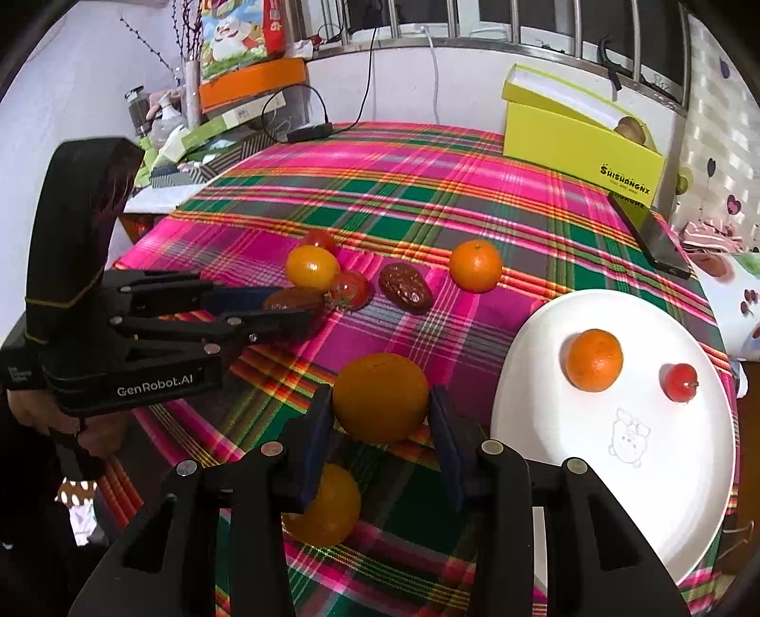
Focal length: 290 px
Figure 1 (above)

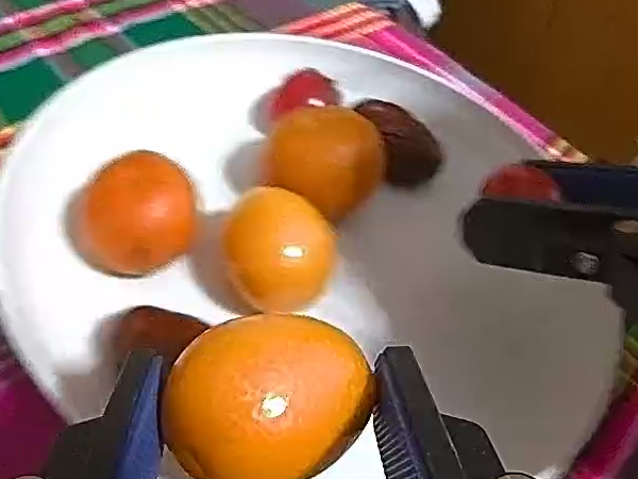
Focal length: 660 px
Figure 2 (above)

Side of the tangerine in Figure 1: right.
